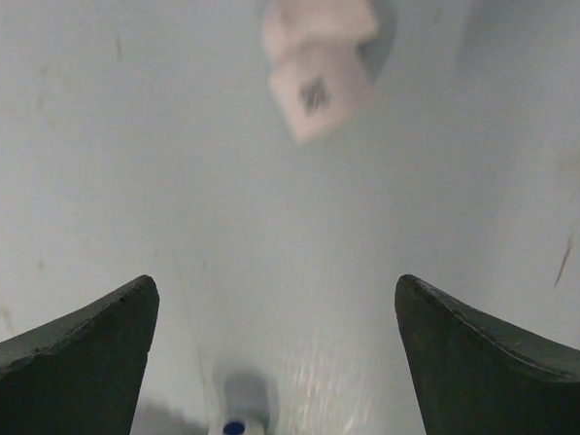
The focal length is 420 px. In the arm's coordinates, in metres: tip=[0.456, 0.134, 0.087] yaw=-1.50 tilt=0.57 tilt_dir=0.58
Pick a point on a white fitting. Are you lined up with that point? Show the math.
White fitting: pixel (320, 78)
Where the gripper would land: (320, 213)
Offset right in the image ≈ 0.006 m
Offset up in the image ≈ 0.067 m
Image right, in the arm's axes = (cos(yaw), sin(yaw)) = (cos(-1.50), sin(-1.50)) = (0.071, -0.997)
Image up, in the arm's axes = (-sin(yaw), cos(yaw)) = (0.997, 0.071)
Move = offset right · image right + offset up · image up = 0.006 · (0.071, -0.997) + 0.067 · (0.997, 0.071) = (0.067, -0.001) m
Goal = tip + move = (0.456, 0.134) + (0.067, -0.001) = (0.523, 0.133) m
Distance to move = √(0.067² + (-0.001)²) = 0.067 m
Lined up (within 0.02 m)? 0.067 ≥ 0.02, so no
